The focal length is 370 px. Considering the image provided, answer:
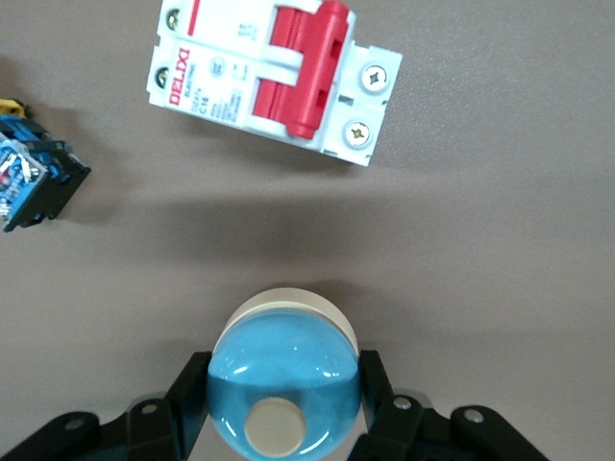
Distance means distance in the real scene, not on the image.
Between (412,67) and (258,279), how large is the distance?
0.375 feet

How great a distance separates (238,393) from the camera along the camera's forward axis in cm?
12.1

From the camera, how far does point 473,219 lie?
163 millimetres

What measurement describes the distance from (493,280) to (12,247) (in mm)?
227

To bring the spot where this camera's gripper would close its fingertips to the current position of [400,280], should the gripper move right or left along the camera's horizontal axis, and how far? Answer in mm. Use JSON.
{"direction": "right", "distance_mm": 52}

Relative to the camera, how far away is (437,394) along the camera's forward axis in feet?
0.592

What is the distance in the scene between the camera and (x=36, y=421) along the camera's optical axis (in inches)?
7.78

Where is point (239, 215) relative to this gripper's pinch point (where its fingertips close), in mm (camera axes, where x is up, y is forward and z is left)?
(67, 5, 21)

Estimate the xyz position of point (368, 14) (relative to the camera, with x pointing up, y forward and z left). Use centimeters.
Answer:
(8.8, 14.9, -2.4)

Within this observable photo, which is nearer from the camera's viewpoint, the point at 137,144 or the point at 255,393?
the point at 255,393

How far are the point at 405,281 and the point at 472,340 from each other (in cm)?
4.3

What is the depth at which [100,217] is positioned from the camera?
17.3cm

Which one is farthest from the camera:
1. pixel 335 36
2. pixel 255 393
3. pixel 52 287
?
pixel 52 287

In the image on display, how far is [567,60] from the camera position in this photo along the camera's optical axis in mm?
148

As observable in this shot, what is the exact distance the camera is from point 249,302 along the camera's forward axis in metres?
0.152

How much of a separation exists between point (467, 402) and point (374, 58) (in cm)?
16.3

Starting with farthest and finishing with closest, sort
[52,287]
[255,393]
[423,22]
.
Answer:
[52,287] > [423,22] > [255,393]

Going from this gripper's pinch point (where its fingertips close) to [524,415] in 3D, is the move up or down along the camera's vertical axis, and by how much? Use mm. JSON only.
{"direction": "down", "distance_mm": 30}

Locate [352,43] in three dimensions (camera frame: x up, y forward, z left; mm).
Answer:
(57, 112, -13)

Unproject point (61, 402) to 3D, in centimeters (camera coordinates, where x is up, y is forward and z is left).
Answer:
(-9.0, 19.5, 13.1)

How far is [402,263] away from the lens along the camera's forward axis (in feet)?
0.553

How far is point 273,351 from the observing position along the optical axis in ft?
0.396

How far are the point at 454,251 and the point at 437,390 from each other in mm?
70

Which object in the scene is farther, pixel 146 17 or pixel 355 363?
pixel 146 17

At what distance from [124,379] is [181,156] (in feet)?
0.390

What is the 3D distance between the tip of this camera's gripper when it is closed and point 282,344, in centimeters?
4.8

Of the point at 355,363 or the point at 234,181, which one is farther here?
the point at 234,181
